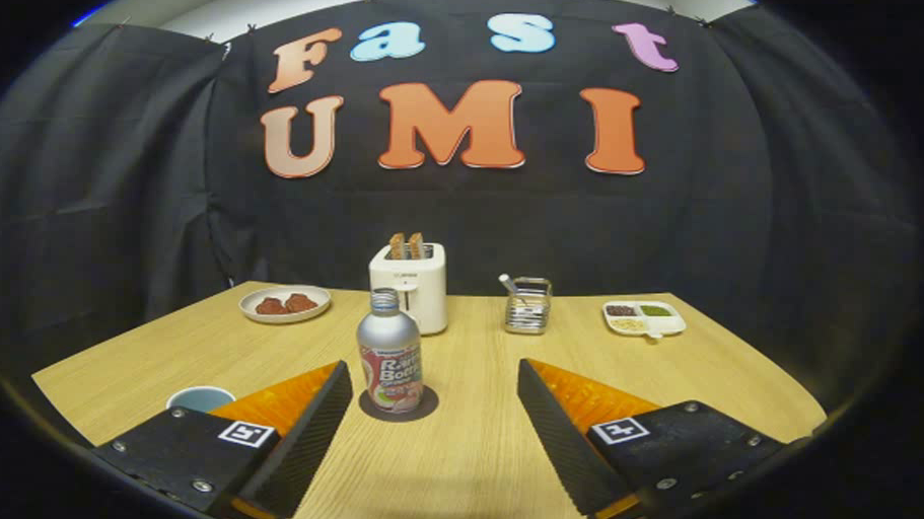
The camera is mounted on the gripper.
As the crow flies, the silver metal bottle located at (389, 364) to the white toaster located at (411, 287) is 0.263 metres.
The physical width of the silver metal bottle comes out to 0.065 metres.
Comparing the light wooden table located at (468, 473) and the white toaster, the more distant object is the white toaster.
